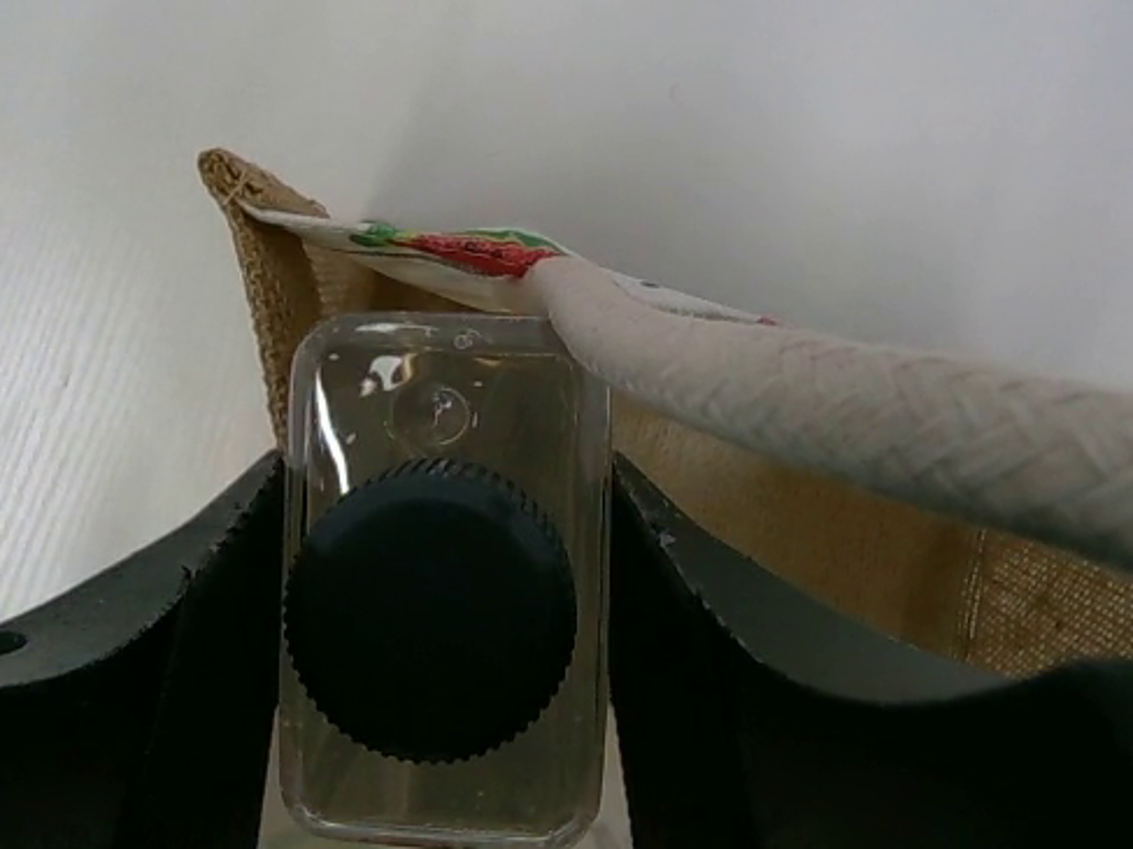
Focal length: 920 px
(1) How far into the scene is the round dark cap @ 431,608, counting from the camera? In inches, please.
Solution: 3.9 inches.
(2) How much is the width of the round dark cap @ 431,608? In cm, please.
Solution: 3.2 centimetres.
